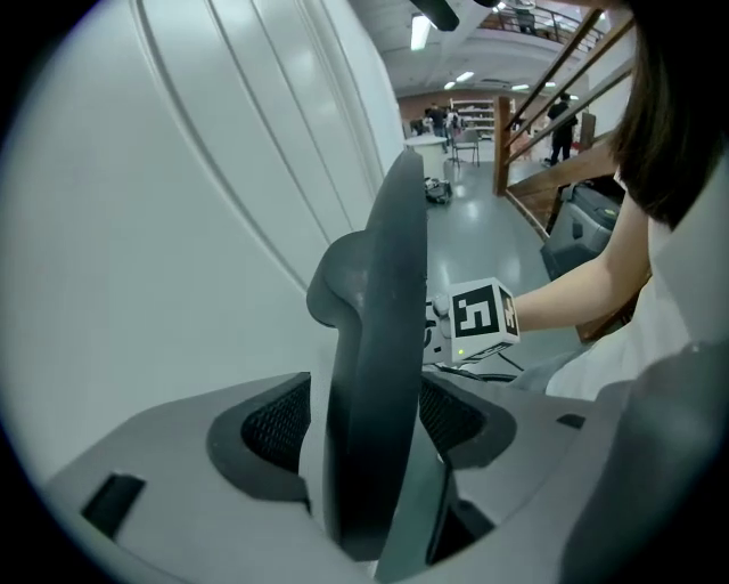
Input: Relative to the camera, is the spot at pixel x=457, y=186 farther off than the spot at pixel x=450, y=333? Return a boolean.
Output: true
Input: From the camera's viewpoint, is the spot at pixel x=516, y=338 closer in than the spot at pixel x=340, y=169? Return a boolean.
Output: true
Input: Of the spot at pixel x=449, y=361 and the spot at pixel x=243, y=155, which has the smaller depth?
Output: the spot at pixel x=243, y=155
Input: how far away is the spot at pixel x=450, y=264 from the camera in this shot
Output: about 147.4 cm
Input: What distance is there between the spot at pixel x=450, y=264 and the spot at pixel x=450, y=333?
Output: about 146.8 cm
